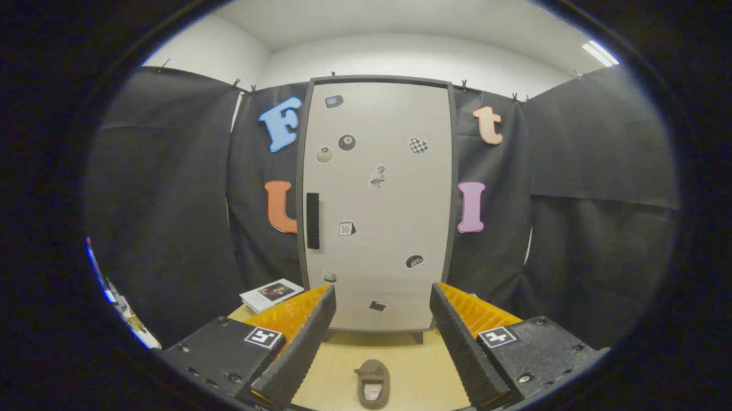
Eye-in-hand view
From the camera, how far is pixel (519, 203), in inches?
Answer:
about 34.5 inches
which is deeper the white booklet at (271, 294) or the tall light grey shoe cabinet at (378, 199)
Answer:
the white booklet
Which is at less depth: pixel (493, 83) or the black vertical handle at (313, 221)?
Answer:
the black vertical handle at (313, 221)
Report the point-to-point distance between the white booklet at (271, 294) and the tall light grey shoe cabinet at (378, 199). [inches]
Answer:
about 25.5 inches
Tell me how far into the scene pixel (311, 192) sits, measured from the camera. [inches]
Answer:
about 17.7 inches
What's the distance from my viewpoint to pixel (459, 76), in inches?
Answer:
about 35.9 inches
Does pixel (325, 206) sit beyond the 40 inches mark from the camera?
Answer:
nope
